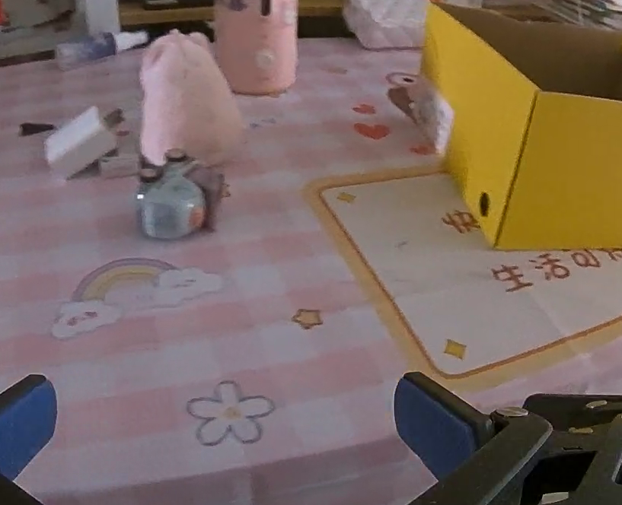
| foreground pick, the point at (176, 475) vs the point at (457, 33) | The point at (176, 475) |
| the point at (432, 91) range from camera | 49 centimetres |
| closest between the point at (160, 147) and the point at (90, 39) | The point at (160, 147) |
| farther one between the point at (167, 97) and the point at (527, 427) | The point at (167, 97) |
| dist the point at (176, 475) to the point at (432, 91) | 39 centimetres |
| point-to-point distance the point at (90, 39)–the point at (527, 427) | 67 centimetres |
